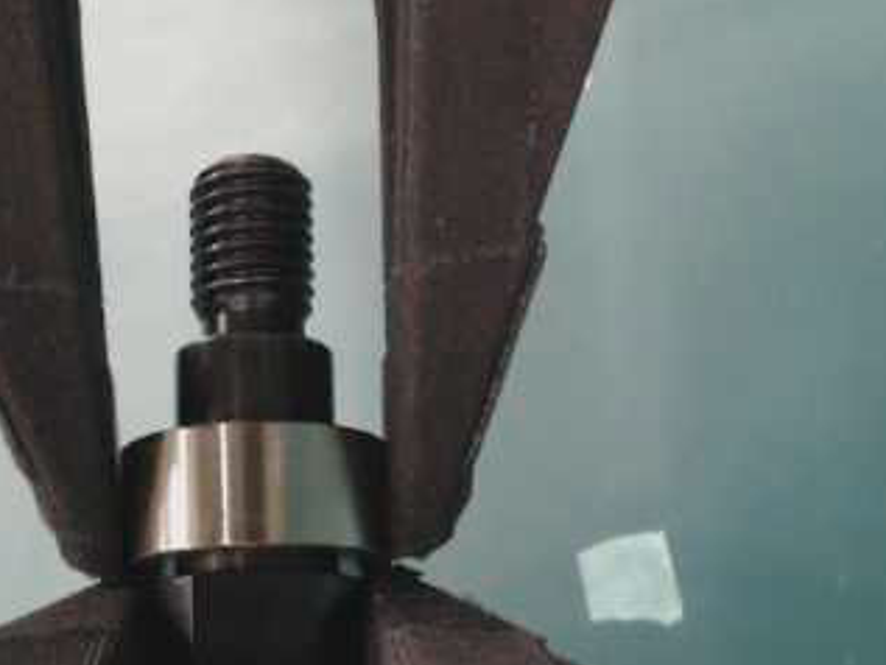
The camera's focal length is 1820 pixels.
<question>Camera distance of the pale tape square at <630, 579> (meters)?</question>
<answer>0.222</answer>
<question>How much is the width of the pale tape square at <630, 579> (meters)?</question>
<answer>0.012</answer>
